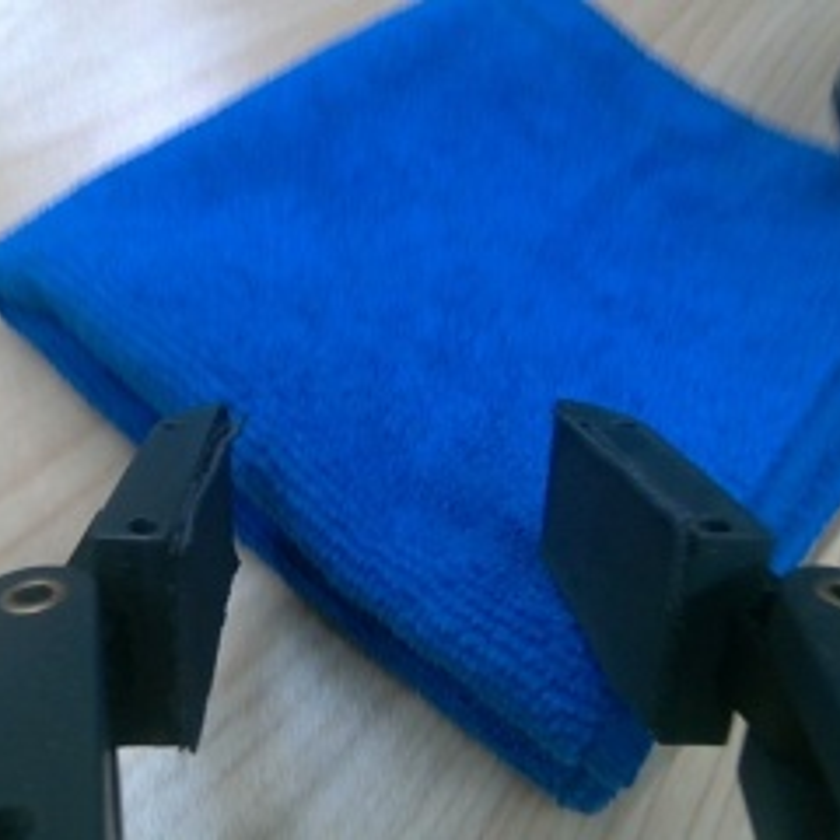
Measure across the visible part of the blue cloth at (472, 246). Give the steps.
Real span ≈ 13.9 cm
Edges: (264, 87), (828, 520)
Span in the image = √((828 − 264)² + (520 − 87)²) = 711 px
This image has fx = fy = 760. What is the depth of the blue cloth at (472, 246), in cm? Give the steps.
Distance = focal length × real span ÷ span in the image = 760 × 13.9 ÷ 711 = 14.9 cm
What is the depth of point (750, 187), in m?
0.169
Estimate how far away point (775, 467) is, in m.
0.125
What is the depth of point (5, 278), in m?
0.148
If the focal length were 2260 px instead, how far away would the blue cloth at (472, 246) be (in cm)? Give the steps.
Distance = focal length × real span ÷ span in the image = 2260 × 13.9 ÷ 711 = 44.2 cm
